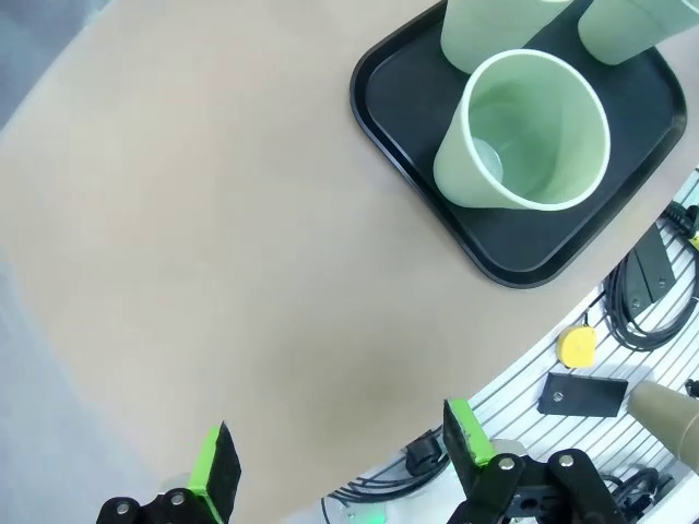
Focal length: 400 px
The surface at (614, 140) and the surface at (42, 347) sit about 65.8 centimetres from each other.
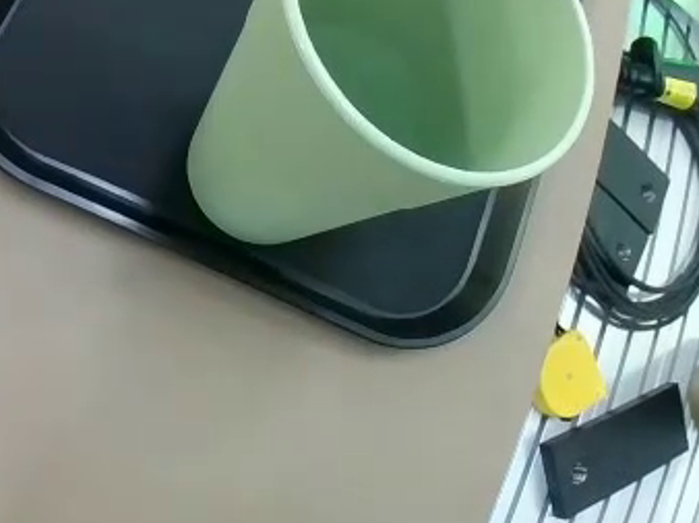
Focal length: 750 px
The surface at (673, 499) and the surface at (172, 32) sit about 55.8 centimetres from each other.
